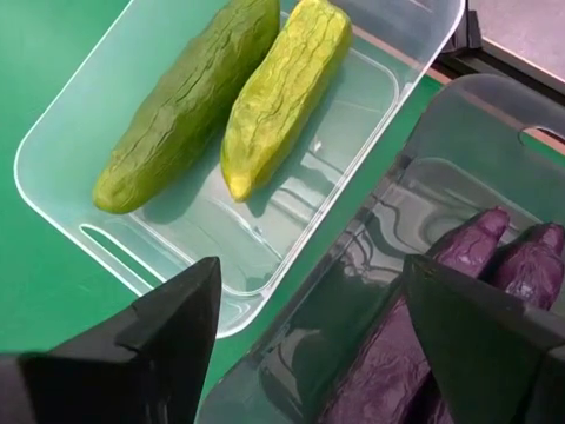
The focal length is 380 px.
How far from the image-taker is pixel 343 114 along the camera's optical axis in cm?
24.8

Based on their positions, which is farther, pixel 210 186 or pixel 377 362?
pixel 210 186

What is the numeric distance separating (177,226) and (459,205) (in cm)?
17.5

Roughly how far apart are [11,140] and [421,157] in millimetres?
287

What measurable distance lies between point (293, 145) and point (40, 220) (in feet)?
0.601

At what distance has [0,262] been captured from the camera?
256 mm

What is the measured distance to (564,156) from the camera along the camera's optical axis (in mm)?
169

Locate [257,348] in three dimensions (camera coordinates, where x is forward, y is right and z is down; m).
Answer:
(0.227, -0.015, 0.081)

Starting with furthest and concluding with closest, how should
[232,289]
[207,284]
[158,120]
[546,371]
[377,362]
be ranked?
[232,289]
[158,120]
[377,362]
[207,284]
[546,371]

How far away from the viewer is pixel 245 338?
0.229 meters

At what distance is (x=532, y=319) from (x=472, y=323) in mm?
10

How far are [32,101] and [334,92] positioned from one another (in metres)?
0.222

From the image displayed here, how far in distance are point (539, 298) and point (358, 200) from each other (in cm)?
10.5

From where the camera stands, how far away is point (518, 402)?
0.063 metres

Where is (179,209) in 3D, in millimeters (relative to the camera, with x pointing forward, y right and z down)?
(250, -68, -2)

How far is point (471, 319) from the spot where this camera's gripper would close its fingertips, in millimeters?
46

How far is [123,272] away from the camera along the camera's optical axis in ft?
0.543

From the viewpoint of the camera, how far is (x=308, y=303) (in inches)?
9.07

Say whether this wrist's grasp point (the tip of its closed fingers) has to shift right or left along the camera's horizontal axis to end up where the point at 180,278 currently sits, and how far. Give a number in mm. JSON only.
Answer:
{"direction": "left", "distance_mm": 31}

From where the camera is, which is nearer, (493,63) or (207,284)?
(207,284)

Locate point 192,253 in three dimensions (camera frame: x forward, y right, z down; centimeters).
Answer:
(24.5, -5.8, 2.7)

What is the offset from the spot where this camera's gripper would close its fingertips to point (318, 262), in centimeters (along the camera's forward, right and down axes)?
(12.5, 1.5, 1.3)

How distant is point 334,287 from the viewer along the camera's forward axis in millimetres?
230

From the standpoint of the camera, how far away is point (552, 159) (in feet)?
0.574

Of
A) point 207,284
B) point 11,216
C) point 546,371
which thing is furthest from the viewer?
point 11,216

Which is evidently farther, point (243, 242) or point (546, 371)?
point (243, 242)

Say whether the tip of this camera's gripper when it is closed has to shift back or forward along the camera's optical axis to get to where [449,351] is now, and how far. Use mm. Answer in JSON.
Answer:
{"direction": "back", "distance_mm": 27}
